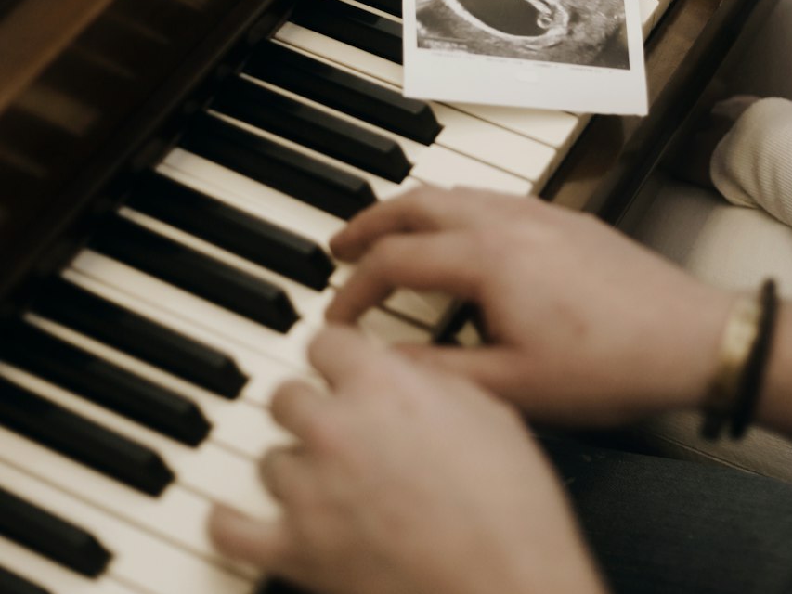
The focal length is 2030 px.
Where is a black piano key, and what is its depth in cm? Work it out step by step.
Position in the image: (138, 336)
Edge pixels: (32, 290), (245, 384)
Apparent size = √((245 - 32)² + (384 - 290)²) = 233 px
True size ≈ 9.1 cm
Distance = focal length · true size / apparent size = 2030 · 9.1 / 233 = 79.3 cm
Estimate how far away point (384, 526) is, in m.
0.713
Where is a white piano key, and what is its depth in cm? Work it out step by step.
Position in the image: (493, 145)
Edge pixels: (434, 111), (552, 169)
Apparent size = √((552 - 434)² + (169 - 111)²) = 131 px
True size ≈ 5.6 cm
Distance = focal length · true size / apparent size = 2030 · 5.6 / 131 = 86.8 cm
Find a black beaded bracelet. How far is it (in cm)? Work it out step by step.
Position in the image: (742, 363)
Edge pixels: (719, 436), (769, 280)
Apparent size = √((769 - 719)² + (436 - 280)²) = 164 px
True size ≈ 6.3 cm
Distance = focal length · true size / apparent size = 2030 · 6.3 / 164 = 78.0 cm
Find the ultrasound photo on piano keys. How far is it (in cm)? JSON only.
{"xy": [522, 6], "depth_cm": 90.6}
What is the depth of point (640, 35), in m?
0.906
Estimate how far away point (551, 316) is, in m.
0.757
